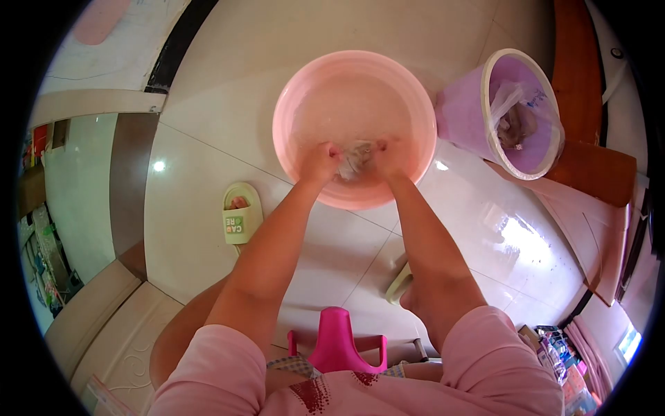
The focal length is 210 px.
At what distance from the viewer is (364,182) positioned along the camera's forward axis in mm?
473

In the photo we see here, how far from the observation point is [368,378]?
0.639 ft

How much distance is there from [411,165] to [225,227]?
0.471 m

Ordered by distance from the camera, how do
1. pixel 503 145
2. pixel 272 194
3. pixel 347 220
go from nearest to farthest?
1. pixel 503 145
2. pixel 272 194
3. pixel 347 220

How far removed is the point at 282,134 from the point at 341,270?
1.325ft

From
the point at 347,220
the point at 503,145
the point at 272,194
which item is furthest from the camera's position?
the point at 347,220

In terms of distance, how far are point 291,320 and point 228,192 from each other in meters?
0.501

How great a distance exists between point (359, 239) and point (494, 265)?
0.594 meters

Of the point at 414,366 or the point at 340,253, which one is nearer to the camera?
the point at 414,366

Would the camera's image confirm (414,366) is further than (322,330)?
No

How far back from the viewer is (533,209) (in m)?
0.536

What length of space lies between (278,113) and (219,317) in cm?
35.6

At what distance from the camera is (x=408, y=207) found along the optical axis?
13.57 inches

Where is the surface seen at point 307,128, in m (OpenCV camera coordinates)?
(-0.078, -0.175, 0.438)

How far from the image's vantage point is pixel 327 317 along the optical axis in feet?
2.030

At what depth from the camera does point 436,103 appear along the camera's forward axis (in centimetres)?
45.8

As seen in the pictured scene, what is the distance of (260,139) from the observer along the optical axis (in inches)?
19.17

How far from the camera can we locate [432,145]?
0.393 metres

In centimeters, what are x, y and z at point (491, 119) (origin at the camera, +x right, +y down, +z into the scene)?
(21.0, -12.6, 22.7)

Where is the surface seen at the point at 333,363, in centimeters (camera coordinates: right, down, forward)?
(-2.6, 43.8, 48.6)

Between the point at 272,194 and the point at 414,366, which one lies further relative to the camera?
the point at 272,194

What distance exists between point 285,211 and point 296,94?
238 millimetres

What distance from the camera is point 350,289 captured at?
619 mm
